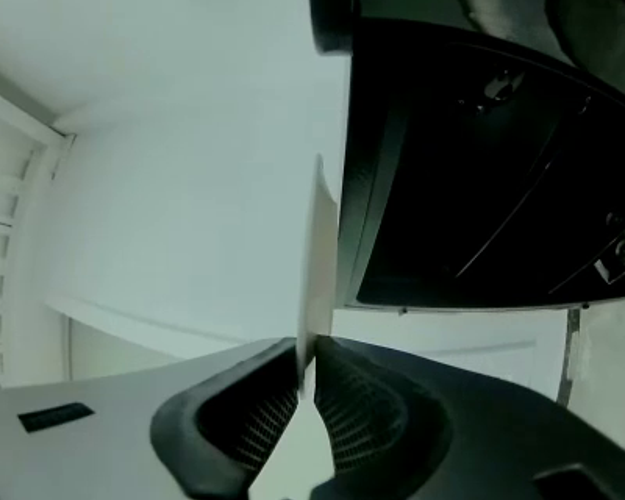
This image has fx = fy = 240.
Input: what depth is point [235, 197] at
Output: Approximately 811 mm.
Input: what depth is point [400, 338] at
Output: Approximately 713 mm.
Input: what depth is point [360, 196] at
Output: Approximately 165 mm.
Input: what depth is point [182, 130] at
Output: Approximately 867 mm.
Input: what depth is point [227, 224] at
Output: Approximately 806 mm.
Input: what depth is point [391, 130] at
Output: Approximately 119 mm.
